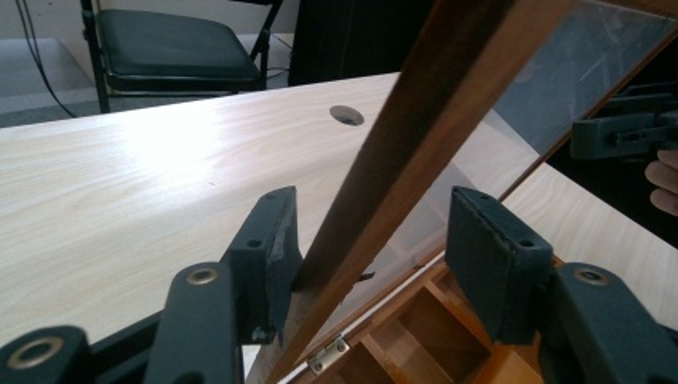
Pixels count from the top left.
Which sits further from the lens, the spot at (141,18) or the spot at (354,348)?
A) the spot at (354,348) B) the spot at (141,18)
B
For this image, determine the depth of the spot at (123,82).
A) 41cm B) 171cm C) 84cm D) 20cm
C
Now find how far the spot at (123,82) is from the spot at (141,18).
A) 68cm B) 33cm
B
